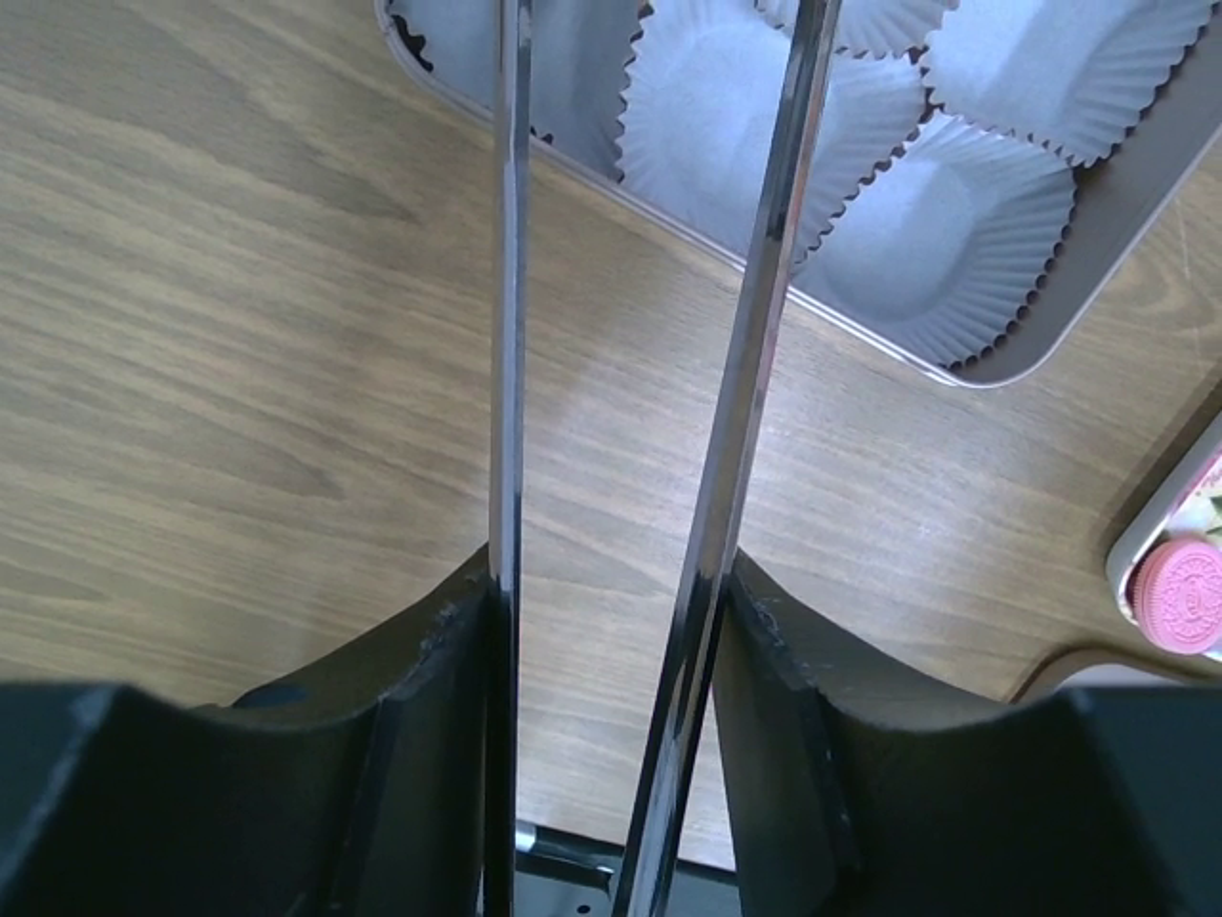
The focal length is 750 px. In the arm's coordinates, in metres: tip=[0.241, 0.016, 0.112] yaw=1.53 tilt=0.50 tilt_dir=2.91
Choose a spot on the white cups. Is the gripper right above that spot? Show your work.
White cups: pixel (955, 230)
Spot straight below the gripper: (578, 398)
Error right in the image ≈ 0.118 m
Error up in the image ≈ 0.052 m
Image right, in the arm's axes = (cos(yaw), sin(yaw)) = (cos(1.53), sin(1.53)) = (0.041, 0.999)
Image up, in the arm's axes = (-sin(yaw), cos(yaw)) = (-0.999, 0.041)
Move = error right * image right + error up * image up = 0.118 * (0.041, 0.999) + 0.052 * (-0.999, 0.041) = (-0.047, 0.120) m
Target = tip + move = (0.241, 0.016) + (-0.047, 0.120) = (0.194, 0.136) m
Length of the move = sqrt((-0.047)^2 + 0.120^2) = 0.129 m
Lined up (within 0.02 m)? 0.129 >= 0.02, so no
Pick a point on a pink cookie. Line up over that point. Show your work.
Pink cookie: pixel (1180, 593)
Spot straight below the gripper: (578, 398)
Error right in the image ≈ 0.231 m
Error up in the image ≈ -0.083 m
Image right, in the arm's axes = (cos(yaw), sin(yaw)) = (cos(1.53), sin(1.53)) = (0.041, 0.999)
Image up, in the arm's axes = (-sin(yaw), cos(yaw)) = (-0.999, 0.041)
Move = error right * image right + error up * image up = 0.231 * (0.041, 0.999) + (-0.083) * (-0.999, 0.041) = (0.092, 0.227) m
Target = tip + move = (0.241, 0.016) + (0.092, 0.227) = (0.333, 0.243) m
Length of the move = sqrt(0.092^2 + 0.227^2) = 0.245 m
Lined up to begin with (within 0.02 m)? 0.245 >= 0.02, so no
